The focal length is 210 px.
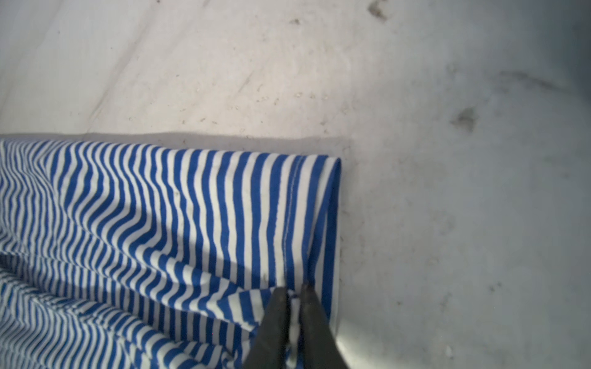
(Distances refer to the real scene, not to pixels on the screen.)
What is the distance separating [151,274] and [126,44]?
142 mm

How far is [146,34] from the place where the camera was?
13.4 centimetres

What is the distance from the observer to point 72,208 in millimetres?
144

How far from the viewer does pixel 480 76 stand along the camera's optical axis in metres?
0.077

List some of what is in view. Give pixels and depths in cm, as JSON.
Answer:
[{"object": "hem", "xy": [330, 208], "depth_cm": 9.2}]

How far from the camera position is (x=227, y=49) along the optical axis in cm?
11.4

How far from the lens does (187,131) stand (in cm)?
12.4

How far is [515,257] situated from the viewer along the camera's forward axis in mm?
75

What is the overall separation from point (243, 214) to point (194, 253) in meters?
0.039

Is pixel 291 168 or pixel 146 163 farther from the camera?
pixel 146 163

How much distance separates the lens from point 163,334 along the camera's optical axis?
117 millimetres

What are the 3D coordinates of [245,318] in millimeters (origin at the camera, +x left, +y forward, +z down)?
(22, 97, 60)

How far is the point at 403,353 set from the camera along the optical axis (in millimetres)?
87

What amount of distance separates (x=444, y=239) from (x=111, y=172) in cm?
18.5

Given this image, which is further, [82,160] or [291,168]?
[82,160]

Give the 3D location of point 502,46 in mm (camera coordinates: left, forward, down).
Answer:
(-77, 75, -45)

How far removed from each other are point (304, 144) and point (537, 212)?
0.089 meters

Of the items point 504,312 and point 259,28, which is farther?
point 259,28
